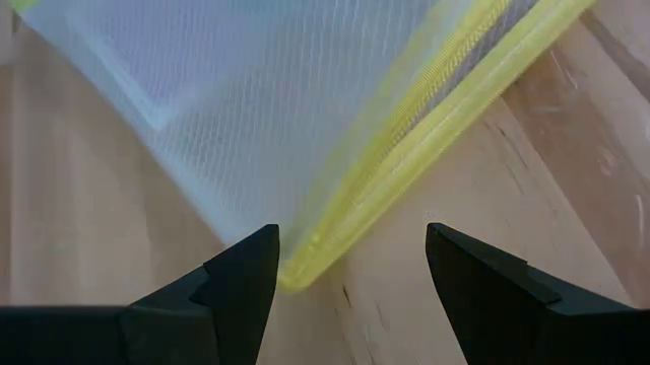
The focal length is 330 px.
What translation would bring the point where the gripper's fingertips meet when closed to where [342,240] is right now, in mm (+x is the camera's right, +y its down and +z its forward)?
(-3, 5, 26)

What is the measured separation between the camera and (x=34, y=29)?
233mm

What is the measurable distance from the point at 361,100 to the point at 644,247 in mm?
117

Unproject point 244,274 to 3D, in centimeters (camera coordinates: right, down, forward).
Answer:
(-1.7, 2.0, 7.1)

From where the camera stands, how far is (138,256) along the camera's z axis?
159mm

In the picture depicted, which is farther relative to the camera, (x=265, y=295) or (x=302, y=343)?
(x=302, y=343)

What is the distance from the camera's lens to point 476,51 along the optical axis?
143 mm

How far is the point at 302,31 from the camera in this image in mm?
171

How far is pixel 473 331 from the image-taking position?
0.259 ft

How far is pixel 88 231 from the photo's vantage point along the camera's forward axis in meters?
0.171

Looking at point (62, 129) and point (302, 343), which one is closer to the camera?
point (302, 343)

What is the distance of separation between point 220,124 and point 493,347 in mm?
148

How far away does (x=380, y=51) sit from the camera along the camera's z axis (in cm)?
15.6

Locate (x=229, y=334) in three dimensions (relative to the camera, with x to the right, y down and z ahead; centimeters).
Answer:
(-1.9, 2.9, 6.4)

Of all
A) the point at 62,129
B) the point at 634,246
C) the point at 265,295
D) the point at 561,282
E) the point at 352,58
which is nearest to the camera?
the point at 561,282

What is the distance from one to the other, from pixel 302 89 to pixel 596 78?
4.89 inches

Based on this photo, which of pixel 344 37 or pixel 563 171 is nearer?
pixel 563 171

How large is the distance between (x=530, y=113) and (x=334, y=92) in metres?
0.084

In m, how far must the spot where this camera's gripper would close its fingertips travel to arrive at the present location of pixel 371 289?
0.032

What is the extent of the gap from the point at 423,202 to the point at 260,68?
0.351 feet

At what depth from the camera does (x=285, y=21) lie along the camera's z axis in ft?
0.575

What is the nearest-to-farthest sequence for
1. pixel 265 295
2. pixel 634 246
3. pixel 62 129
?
pixel 265 295 → pixel 634 246 → pixel 62 129

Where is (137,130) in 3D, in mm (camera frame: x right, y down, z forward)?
(-104, -30, 182)

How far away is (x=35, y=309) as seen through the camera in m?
0.035

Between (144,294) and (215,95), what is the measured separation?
0.105m

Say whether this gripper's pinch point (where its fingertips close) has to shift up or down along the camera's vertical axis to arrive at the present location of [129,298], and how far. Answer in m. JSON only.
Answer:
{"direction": "down", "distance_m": 0.036}

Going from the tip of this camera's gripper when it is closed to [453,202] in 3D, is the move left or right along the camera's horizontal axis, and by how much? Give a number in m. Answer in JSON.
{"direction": "right", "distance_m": 0.041}
